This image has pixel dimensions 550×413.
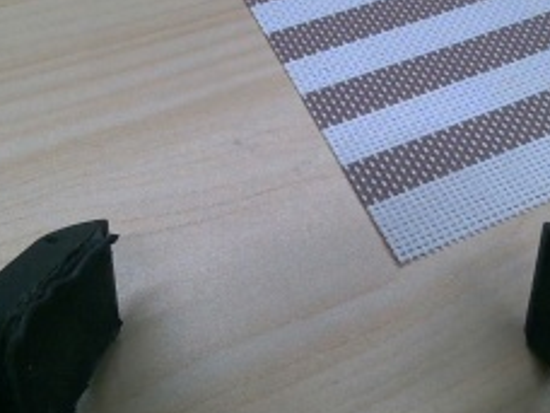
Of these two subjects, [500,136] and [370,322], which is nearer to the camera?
[370,322]

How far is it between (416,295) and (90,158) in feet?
0.258

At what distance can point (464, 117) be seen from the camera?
5.00 inches

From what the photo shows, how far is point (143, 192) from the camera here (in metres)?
0.118

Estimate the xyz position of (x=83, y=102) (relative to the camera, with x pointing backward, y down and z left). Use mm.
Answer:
(-130, -25, 47)

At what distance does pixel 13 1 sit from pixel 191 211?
8.7 cm

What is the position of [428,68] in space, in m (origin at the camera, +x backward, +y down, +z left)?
(-0.135, -0.035, -0.039)

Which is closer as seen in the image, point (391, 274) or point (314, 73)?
point (391, 274)

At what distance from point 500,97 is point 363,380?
3.09 inches

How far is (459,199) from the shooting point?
0.115 m

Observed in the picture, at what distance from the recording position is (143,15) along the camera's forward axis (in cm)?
14.5

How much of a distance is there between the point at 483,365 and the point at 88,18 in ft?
0.430

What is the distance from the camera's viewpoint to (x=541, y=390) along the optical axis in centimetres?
9.5

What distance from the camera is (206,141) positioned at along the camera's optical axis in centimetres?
12.4

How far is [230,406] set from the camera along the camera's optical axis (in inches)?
3.72

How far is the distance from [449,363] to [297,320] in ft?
0.099

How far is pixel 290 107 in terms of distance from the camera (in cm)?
12.9

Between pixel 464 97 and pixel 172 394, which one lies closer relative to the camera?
pixel 172 394

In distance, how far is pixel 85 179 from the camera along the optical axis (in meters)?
0.119

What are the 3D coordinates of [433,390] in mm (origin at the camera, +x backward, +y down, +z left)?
(-96, 34, -29)
